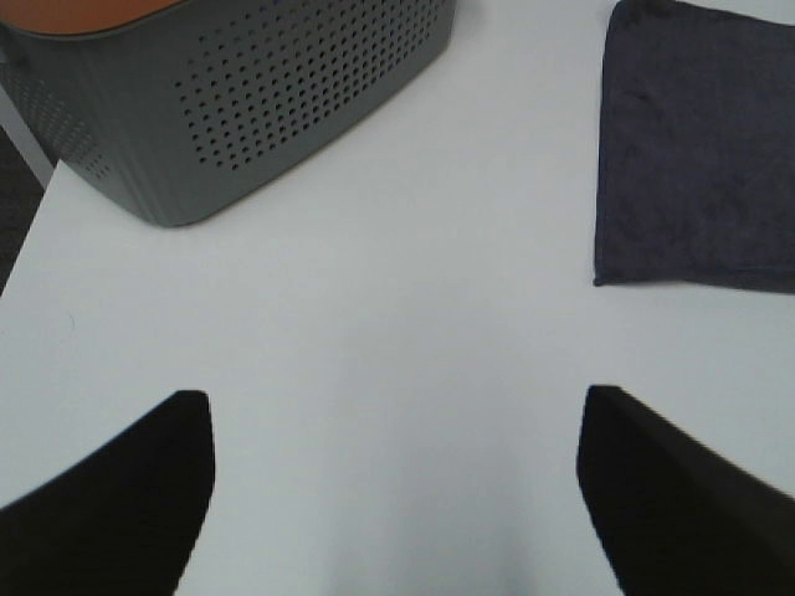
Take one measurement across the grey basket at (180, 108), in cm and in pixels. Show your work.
Real span ≈ 28.9 cm
Edges: (39, 134), (410, 78)
Apparent span = sqrt((410 - 39)^2 + (134 - 78)^2) = 375 px
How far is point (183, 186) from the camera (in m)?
0.411
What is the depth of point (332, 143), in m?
0.500
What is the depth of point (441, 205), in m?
0.466
